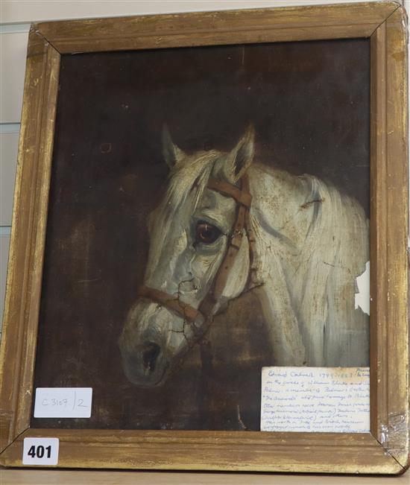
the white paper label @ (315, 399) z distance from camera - 41 inches
